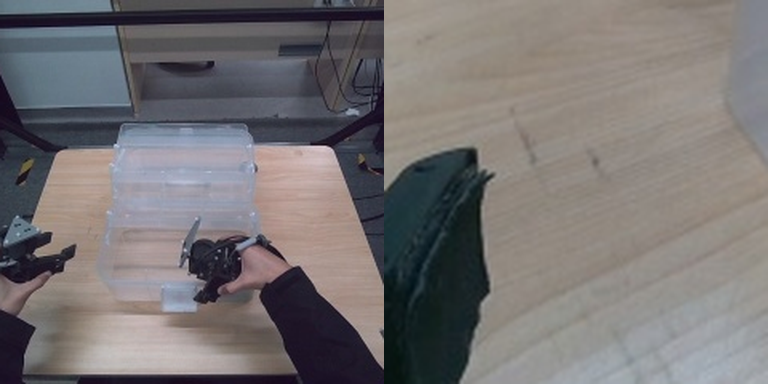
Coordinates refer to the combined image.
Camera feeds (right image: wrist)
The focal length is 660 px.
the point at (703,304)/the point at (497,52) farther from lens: The point at (497,52).
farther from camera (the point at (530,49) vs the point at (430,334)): The point at (530,49).
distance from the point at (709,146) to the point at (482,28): 114 mm.
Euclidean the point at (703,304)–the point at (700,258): 16 mm.
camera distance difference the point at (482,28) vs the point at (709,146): 41 mm.
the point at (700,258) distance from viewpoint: 221 mm.
